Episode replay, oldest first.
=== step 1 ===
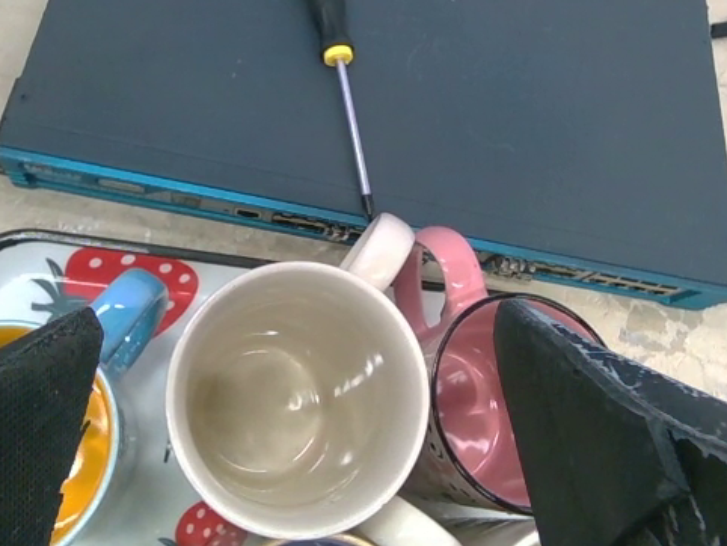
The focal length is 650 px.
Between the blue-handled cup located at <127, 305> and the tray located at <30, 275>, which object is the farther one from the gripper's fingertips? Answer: the tray
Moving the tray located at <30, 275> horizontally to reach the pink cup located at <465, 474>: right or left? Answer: right
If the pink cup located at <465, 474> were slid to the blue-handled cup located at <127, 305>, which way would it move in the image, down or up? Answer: up
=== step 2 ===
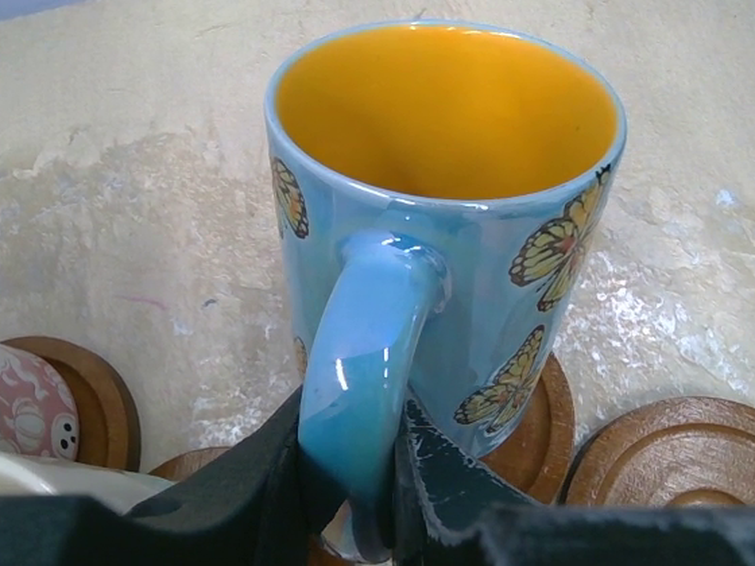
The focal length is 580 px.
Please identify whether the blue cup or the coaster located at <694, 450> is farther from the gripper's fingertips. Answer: the coaster
